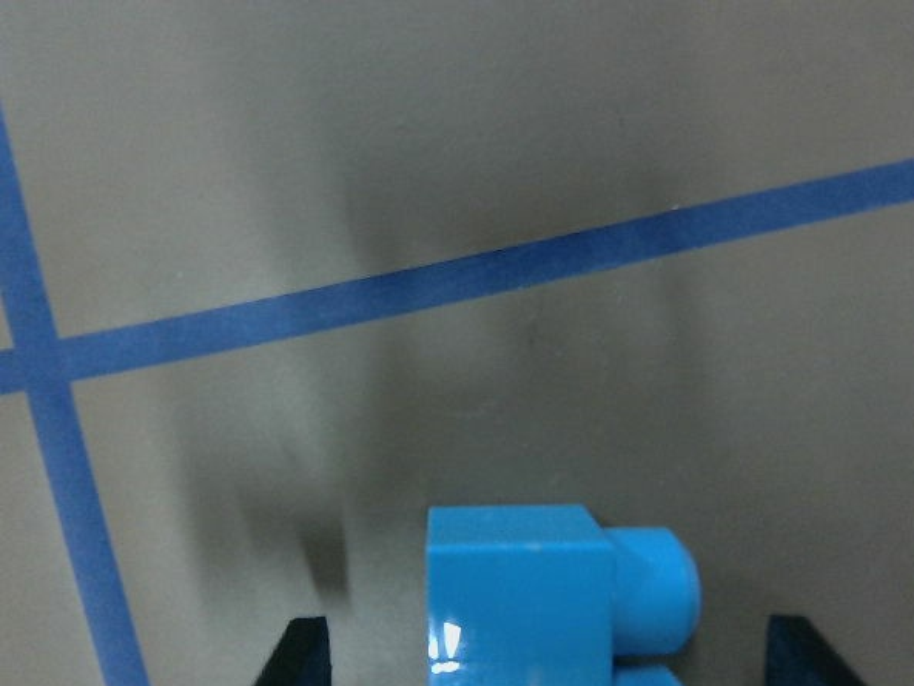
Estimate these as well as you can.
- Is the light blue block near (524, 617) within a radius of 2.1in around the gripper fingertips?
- yes
